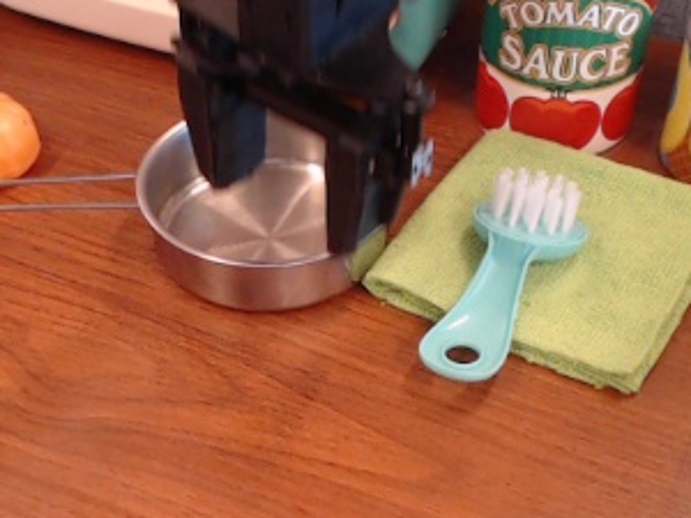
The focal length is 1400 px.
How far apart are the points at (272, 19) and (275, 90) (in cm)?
3.3
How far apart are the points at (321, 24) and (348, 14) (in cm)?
1.3
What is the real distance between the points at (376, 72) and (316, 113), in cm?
2.8
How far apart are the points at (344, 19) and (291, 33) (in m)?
0.019
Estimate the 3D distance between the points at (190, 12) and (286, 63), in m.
0.045
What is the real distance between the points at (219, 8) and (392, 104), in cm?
7.2
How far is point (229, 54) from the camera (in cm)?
45.5
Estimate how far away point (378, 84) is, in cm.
40.9
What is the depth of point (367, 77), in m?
0.412
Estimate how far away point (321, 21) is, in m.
0.410
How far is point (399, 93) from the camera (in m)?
0.406
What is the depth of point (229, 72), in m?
0.452
